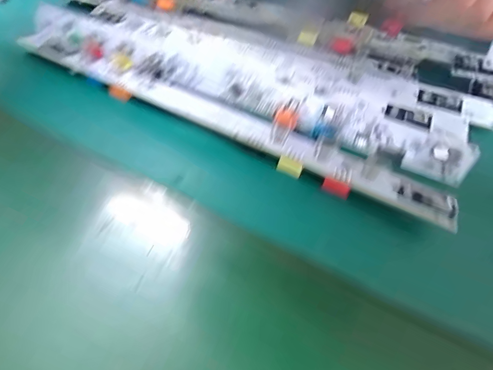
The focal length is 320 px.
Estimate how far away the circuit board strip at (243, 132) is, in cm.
19.1
